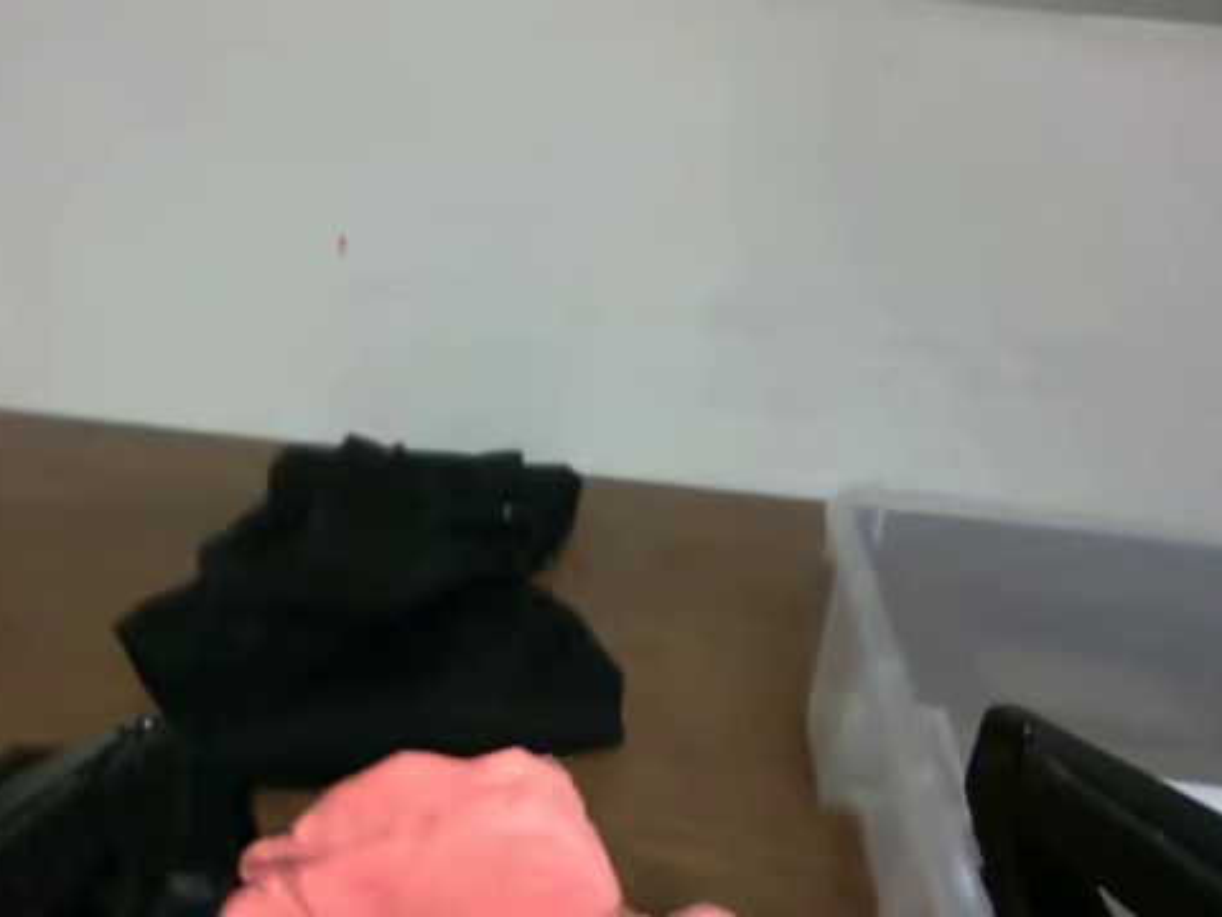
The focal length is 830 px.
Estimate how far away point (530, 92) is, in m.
0.538
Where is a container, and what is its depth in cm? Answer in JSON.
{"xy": [1177, 640], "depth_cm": 43.4}
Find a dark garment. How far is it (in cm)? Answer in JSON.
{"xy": [357, 640], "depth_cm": 41.2}
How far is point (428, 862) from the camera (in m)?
0.307
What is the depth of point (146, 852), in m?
0.087
